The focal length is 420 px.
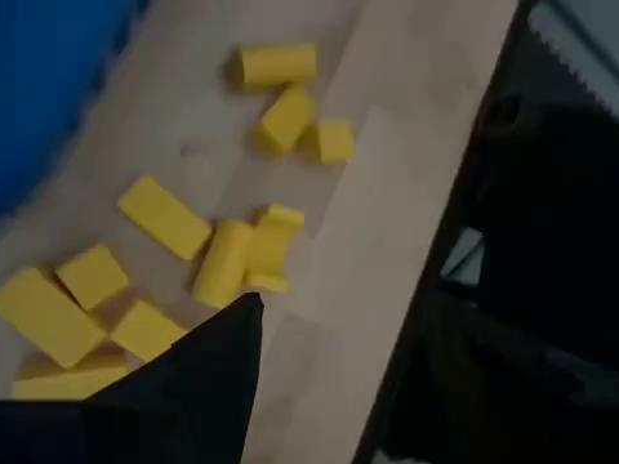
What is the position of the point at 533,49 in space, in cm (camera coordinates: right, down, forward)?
(24.6, -20.1, 45.8)

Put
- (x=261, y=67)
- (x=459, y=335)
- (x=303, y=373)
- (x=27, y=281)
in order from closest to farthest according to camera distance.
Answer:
(x=459, y=335) → (x=27, y=281) → (x=261, y=67) → (x=303, y=373)

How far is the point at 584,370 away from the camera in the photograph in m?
0.065

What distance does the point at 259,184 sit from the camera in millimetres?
323

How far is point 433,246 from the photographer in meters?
0.400

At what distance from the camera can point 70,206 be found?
26.6 centimetres

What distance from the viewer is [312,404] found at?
0.343 meters

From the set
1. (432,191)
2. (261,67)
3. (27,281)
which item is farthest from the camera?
(432,191)

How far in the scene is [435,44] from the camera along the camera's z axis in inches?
15.66

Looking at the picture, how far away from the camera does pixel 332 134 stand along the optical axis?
1.041 feet

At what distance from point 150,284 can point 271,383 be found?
0.402ft

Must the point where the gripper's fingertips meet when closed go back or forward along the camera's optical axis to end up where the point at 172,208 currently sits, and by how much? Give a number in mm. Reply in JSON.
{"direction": "forward", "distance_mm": 170}

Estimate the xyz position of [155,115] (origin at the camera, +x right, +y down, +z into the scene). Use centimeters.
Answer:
(-10.7, -8.1, 28.8)

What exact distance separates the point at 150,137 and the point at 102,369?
15.3cm

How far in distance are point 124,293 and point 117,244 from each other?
33mm

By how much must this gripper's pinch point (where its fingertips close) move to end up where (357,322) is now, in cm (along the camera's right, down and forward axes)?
(3.2, 5.9, 25.3)

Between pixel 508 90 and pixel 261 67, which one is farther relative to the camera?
pixel 508 90

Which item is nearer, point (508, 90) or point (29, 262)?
point (29, 262)

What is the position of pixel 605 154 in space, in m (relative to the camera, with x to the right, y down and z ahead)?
(0.297, -0.078, 0.416)

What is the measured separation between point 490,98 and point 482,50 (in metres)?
0.050

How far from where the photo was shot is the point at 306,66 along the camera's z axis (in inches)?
12.32

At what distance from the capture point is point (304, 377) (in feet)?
1.117

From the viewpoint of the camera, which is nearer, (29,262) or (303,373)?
(29,262)

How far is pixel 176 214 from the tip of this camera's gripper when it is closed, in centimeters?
20.0

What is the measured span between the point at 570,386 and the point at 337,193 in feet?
0.979

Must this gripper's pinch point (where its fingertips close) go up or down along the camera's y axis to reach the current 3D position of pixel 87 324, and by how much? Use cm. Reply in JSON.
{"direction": "down", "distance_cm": 3.4}

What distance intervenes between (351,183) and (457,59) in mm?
176
